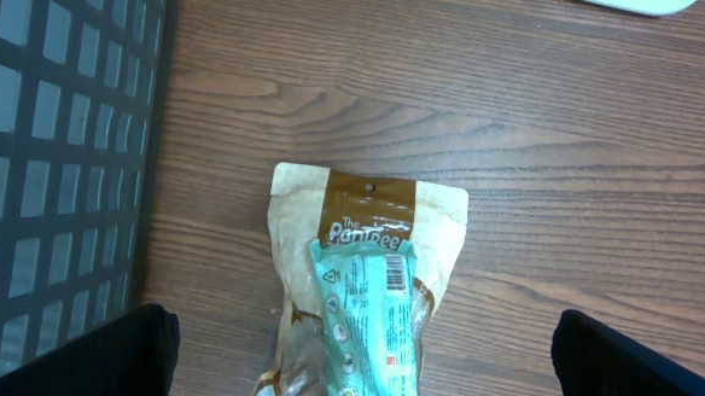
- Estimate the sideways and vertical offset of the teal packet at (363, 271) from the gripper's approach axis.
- 0.3 cm to the right / 9.5 cm down.
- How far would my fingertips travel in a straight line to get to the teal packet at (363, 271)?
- 17.3 cm.
